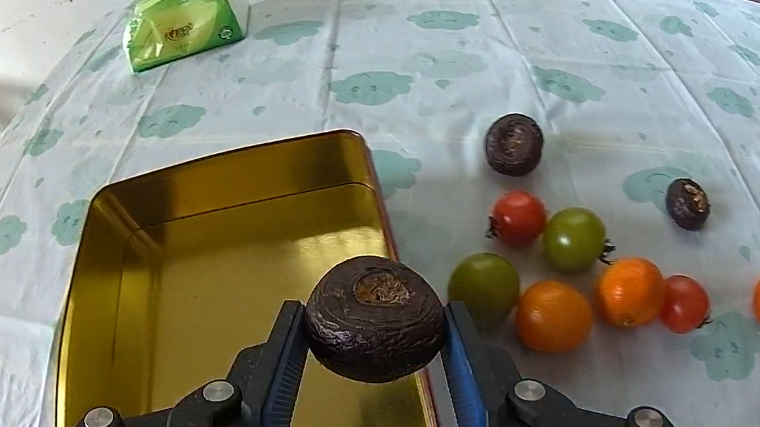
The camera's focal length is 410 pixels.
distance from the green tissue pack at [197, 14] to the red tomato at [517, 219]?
roughly 36.0 cm
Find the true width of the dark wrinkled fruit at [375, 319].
roughly 3.8 cm
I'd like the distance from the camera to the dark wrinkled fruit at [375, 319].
roughly 10.7 cm
